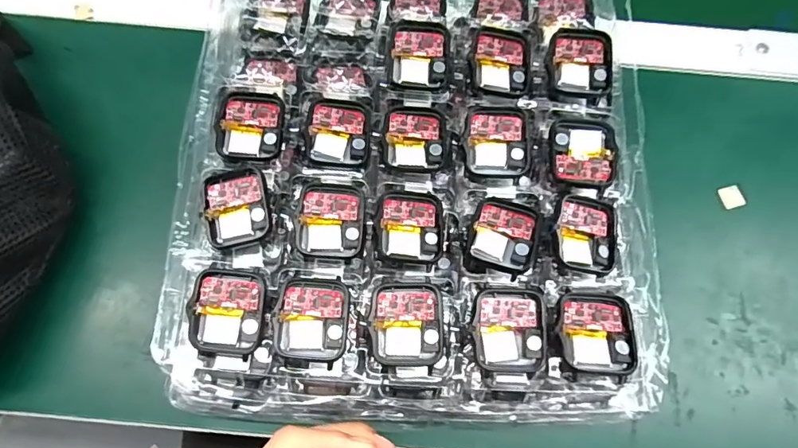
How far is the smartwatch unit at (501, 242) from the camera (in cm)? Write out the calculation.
Edge pixels: (501, 201), (501, 271)
Physical size: about 4.0 cm
Size in pixels = 271 - 201 = 70 px
Focal length: about 460 px
Depth = focal length * physical size / size in pixels = 460 * 4.0 / 70 = 26.3 cm
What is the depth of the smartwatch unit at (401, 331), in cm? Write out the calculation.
Edge pixels: (405, 285), (406, 367)
Physical size: about 4.3 cm
Size in pixels = sqrt((406 - 405)^2 + (367 - 285)^2) = 82 px
Depth = focal length * physical size / size in pixels = 460 * 4.3 / 82 = 24.1 cm
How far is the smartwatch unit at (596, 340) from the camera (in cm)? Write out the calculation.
Edge pixels: (596, 296), (596, 373)
Physical size: about 4.0 cm
Size in pixels = 373 - 296 = 77 px
Depth = focal length * physical size / size in pixels = 460 * 4.0 / 77 = 23.9 cm
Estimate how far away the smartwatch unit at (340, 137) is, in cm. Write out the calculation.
Edge pixels: (335, 100), (335, 166)
Physical size: about 3.9 cm
Size in pixels = 166 - 100 = 66 px
Depth = focal length * physical size / size in pixels = 460 * 3.9 / 66 = 27.2 cm
